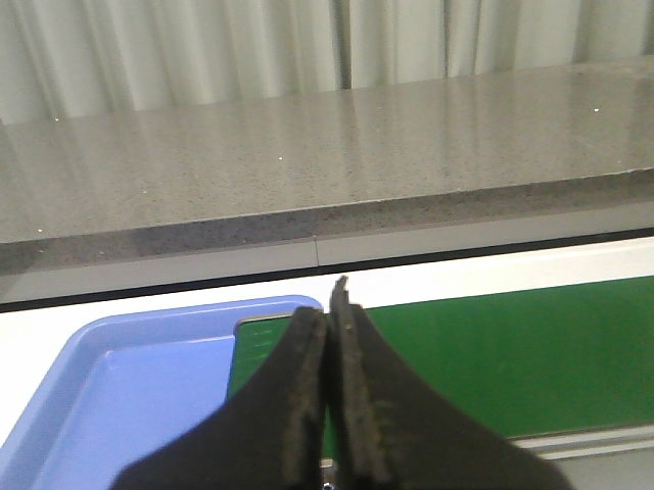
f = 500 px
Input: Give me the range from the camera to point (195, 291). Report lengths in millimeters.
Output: Its depth is about 627 mm.
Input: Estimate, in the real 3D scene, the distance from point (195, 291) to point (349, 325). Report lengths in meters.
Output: About 0.553 m, straight-line.
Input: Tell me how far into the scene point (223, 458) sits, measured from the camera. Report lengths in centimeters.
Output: It's 6.2 cm away.
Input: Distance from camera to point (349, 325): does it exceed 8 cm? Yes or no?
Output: yes
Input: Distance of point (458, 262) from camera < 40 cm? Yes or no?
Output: no
